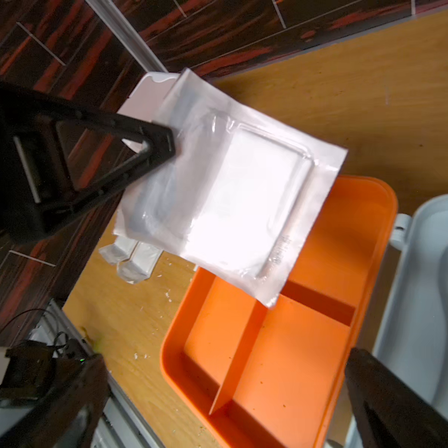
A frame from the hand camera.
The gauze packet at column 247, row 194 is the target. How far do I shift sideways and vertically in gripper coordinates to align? 13 millimetres to the right; 37 millimetres up.
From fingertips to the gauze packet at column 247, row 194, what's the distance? 83 millimetres.
